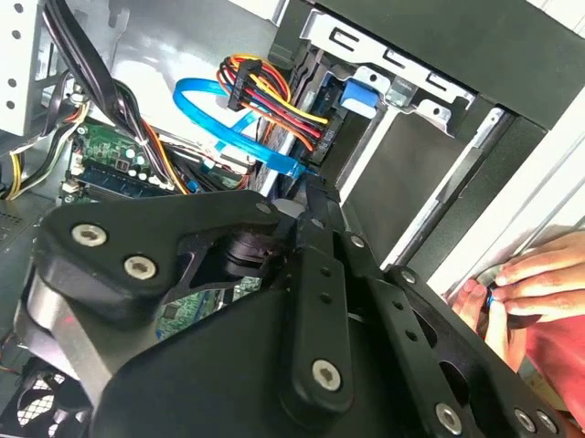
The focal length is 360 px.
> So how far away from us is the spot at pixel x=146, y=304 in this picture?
6.7 centimetres
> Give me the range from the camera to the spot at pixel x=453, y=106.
16.9 centimetres
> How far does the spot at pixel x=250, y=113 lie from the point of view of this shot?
25.7 centimetres
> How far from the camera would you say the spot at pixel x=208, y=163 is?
28.2 centimetres
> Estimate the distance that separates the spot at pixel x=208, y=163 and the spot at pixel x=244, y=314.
22.2 centimetres
